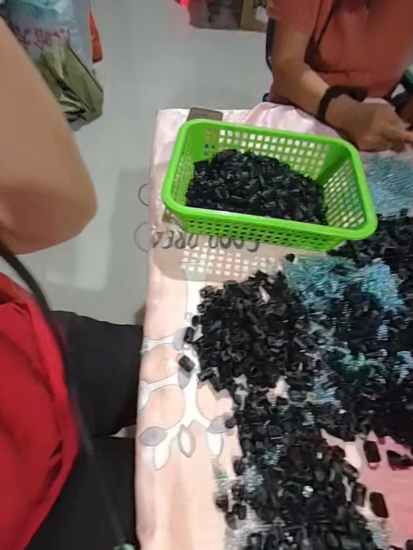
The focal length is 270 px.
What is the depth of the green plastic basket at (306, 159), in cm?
44.3
